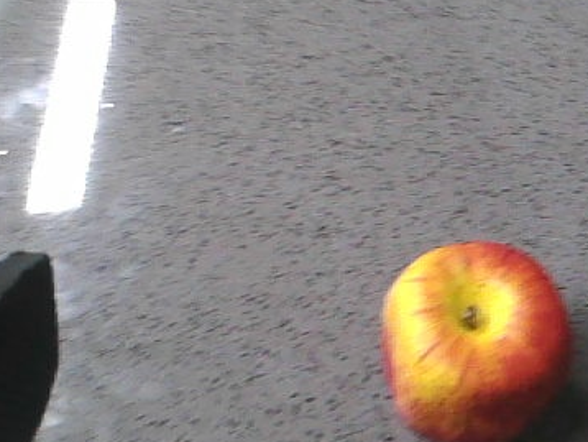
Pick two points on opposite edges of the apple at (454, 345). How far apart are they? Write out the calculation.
Actual size ≈ 6.7 cm
Opposite edges: (383, 345), (570, 345)
Size in pixels = 570 - 383 = 187 px
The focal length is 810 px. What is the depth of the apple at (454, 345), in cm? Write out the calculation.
Depth = focal length · actual size / size in pixels = 810 · 6.7 / 187 = 29.0 cm
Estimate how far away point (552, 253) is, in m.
0.376
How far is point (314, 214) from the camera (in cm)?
40.4
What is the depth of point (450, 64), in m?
0.466
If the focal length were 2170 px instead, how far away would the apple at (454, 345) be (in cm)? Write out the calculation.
Depth = focal length · actual size / size in pixels = 2170 · 6.7 / 187 = 77.7 cm
